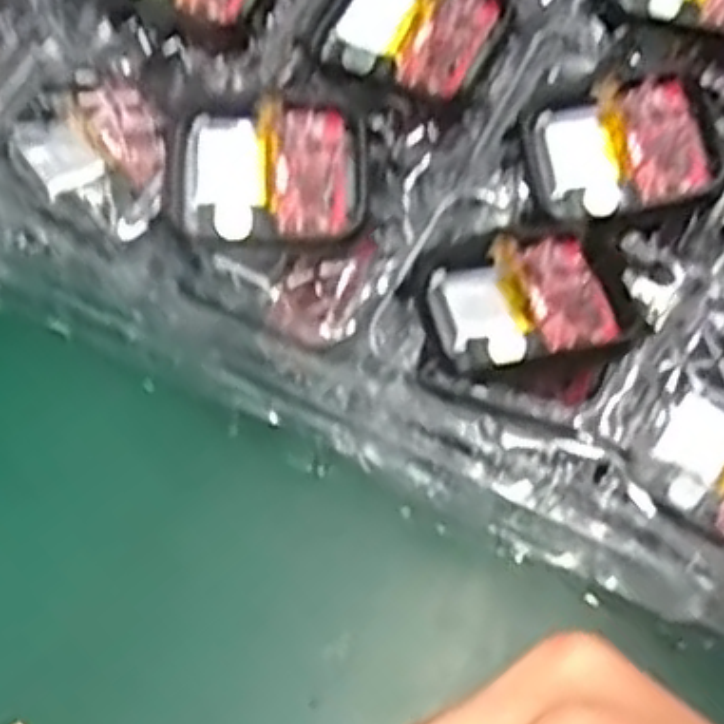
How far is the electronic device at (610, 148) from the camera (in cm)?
26.1
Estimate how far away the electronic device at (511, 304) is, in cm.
24.1
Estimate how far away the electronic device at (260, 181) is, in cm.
25.3
